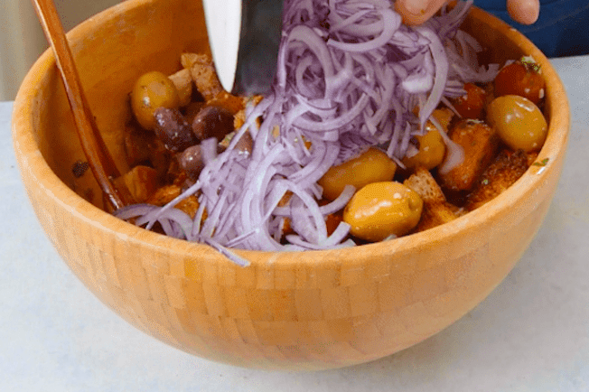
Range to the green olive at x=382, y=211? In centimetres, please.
Its depth is about 60.8 centimetres.
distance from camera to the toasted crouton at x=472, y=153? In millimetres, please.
Close to 667 millimetres.
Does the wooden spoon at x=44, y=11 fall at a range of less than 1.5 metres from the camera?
Yep
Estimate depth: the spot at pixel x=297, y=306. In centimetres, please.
Somewhere near 55.7 centimetres.
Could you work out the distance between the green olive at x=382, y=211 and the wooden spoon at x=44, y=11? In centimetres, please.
Straight line: 20.5 centimetres.
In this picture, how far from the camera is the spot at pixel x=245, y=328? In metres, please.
Depth: 0.568 metres.
